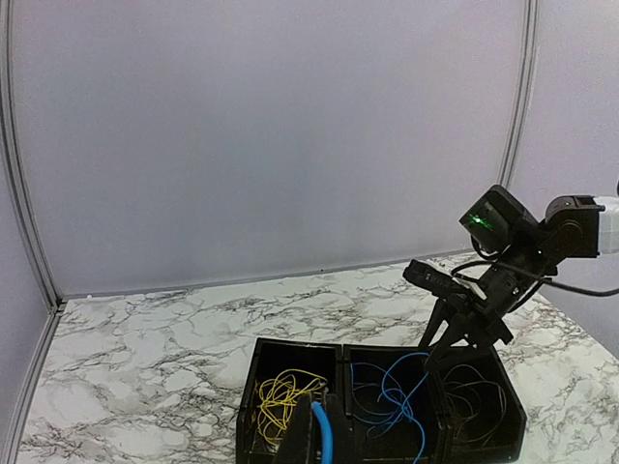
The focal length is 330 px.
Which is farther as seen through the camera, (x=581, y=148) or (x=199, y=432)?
(x=581, y=148)

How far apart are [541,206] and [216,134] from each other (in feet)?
2.70

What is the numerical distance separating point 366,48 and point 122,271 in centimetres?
68.4

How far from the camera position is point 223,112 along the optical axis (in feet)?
1.81

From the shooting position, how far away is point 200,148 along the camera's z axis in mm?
567

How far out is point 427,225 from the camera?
828 millimetres

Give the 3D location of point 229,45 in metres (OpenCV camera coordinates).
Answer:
(-0.153, -0.342, 0.499)

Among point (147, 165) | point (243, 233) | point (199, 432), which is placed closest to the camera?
point (199, 432)

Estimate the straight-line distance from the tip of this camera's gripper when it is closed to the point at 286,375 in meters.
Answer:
0.37

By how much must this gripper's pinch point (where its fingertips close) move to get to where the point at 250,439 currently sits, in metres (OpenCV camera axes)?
(-0.081, 0.194, 0.253)

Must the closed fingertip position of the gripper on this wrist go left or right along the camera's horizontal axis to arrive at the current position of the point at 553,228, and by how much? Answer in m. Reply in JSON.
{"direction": "right", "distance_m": 0.256}

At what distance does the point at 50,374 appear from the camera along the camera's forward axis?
1.283ft

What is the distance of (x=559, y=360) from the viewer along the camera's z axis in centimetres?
49.8

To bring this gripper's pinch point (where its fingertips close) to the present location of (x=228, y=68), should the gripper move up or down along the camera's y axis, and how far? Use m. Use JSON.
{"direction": "up", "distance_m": 0.358}

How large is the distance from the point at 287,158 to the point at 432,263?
0.47 meters

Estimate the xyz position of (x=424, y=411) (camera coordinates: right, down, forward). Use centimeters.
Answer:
(14.2, 22.5, 37.0)

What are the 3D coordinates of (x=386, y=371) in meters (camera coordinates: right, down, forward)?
(0.103, 0.194, 0.442)

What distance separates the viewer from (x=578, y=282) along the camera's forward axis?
636 mm

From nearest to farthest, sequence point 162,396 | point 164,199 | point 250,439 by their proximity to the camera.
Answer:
point 250,439 → point 162,396 → point 164,199

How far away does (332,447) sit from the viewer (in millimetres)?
63

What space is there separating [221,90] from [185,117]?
8.1 cm

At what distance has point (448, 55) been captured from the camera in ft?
2.06

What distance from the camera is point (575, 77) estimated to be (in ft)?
1.85

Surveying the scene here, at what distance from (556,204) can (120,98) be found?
2.251 ft

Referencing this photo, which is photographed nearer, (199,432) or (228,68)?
(199,432)

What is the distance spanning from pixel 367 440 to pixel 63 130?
0.71 metres

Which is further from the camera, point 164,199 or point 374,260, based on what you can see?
point 374,260
